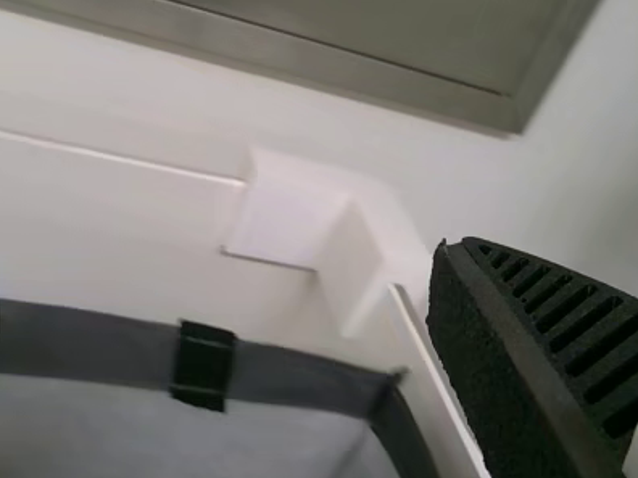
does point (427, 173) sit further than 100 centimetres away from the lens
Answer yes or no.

No.

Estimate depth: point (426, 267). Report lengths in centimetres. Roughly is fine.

38 centimetres.

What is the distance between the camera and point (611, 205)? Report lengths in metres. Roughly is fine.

0.70 metres.

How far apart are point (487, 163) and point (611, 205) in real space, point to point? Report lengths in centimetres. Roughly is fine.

17 centimetres.

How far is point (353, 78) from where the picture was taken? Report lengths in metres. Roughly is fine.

0.53 metres.

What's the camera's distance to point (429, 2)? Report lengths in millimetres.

506 millimetres.

